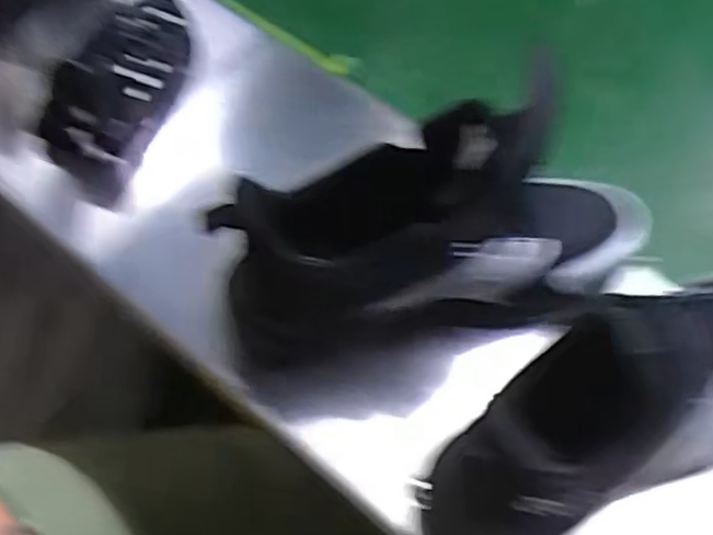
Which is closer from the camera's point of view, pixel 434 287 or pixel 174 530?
pixel 434 287

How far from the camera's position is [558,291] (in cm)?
45.8

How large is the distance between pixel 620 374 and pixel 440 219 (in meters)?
0.114

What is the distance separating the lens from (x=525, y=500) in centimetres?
35.5

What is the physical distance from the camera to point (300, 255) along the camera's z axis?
40.2 centimetres

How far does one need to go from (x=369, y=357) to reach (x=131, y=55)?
11.67 inches

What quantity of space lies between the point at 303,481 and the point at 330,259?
33.6 centimetres

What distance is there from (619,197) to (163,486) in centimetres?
46.0

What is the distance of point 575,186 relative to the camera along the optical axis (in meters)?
0.486

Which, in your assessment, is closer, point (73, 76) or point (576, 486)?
point (576, 486)

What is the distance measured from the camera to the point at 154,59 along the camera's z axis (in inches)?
22.58

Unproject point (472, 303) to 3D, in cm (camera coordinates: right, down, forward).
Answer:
(6.9, 2.1, 45.3)

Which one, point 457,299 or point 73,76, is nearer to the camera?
point 457,299

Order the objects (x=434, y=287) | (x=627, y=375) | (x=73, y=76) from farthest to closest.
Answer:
(x=73, y=76), (x=434, y=287), (x=627, y=375)

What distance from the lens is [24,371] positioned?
932 mm

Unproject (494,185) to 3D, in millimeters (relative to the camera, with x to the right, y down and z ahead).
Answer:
(69, -41, 379)

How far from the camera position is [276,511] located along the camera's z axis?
685 mm

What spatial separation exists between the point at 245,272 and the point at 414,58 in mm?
385

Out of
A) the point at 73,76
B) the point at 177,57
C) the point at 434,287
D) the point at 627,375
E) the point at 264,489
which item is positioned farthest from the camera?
the point at 264,489

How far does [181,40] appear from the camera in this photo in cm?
58.1

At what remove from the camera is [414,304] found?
43.7cm

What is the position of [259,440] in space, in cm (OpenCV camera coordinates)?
(-8.6, 15.3, 67.6)

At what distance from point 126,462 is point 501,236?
1.397 feet
